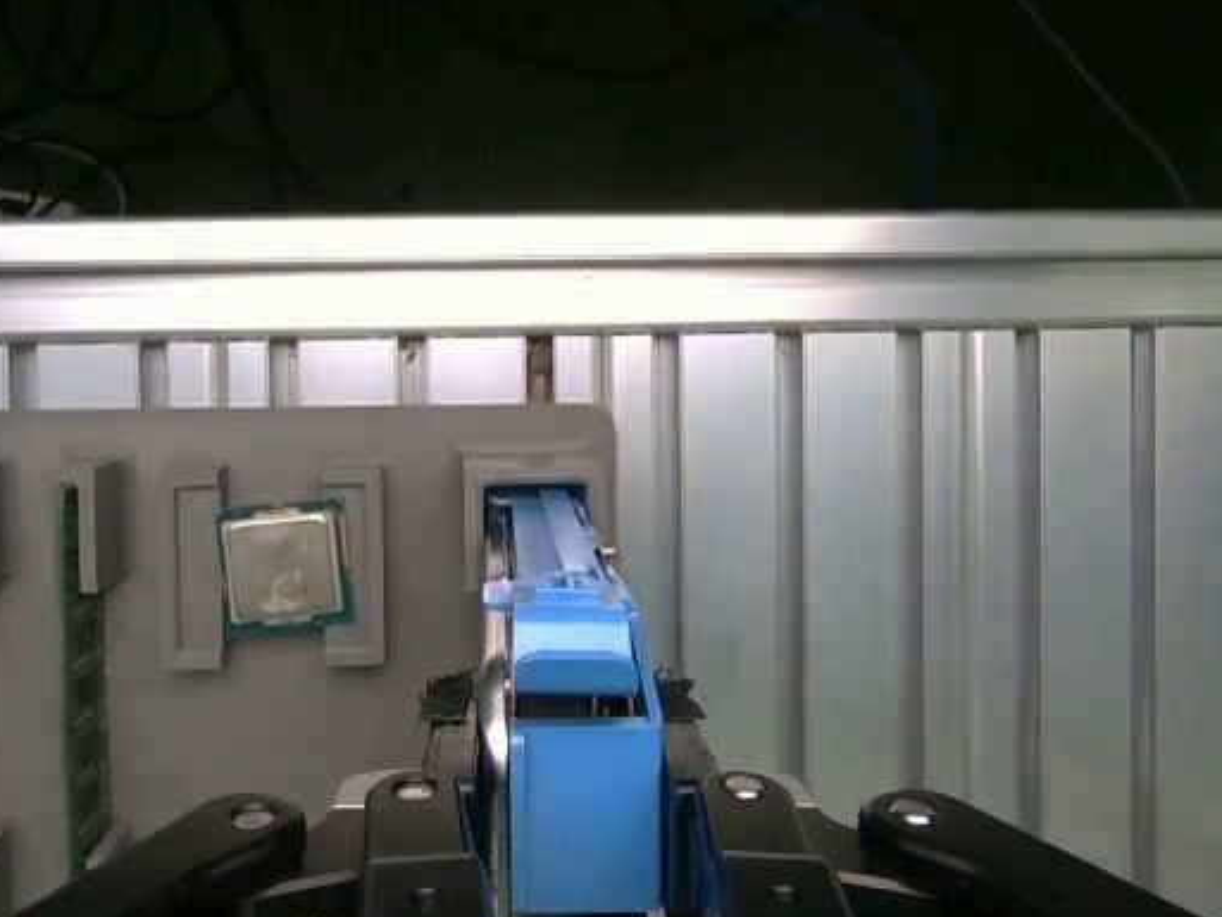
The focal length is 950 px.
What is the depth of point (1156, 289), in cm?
30.4
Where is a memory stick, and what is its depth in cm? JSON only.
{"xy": [79, 668], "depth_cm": 26.2}
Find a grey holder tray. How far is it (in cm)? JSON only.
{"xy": [267, 463], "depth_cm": 27.8}
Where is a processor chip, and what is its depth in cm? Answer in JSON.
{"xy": [282, 565], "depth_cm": 26.9}
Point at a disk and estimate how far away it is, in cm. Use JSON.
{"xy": [577, 796], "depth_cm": 12.5}
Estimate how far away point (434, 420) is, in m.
0.28
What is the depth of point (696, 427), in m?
0.30
